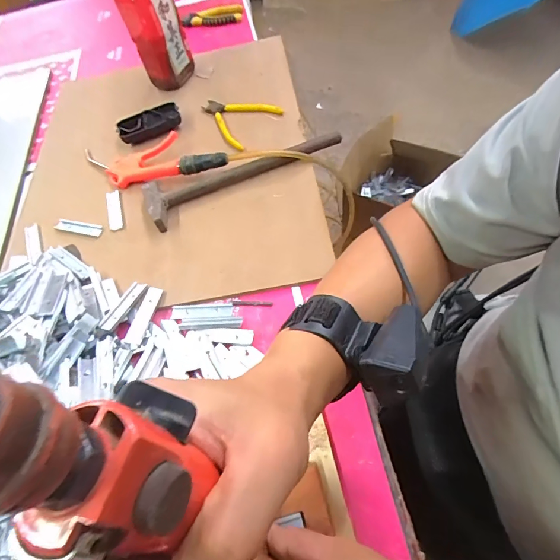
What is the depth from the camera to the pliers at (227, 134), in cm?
64.4
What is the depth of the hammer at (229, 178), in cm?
57.0
